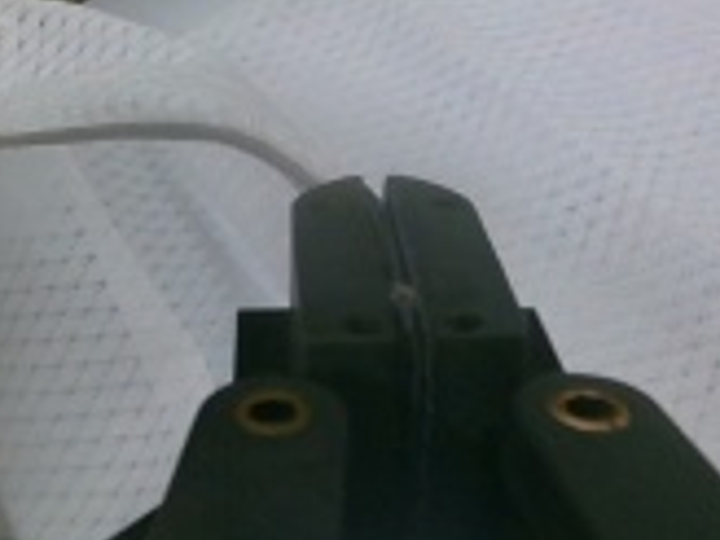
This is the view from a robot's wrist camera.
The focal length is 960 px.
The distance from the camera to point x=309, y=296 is 9.0 cm.
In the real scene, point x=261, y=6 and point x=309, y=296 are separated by 25.3 cm, point to point.
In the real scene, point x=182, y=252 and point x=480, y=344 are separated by 19.8 cm, point to point.
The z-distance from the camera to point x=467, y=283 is 9.2 cm.
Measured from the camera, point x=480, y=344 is 8.4 cm away.
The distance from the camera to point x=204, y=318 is 26.0 cm.
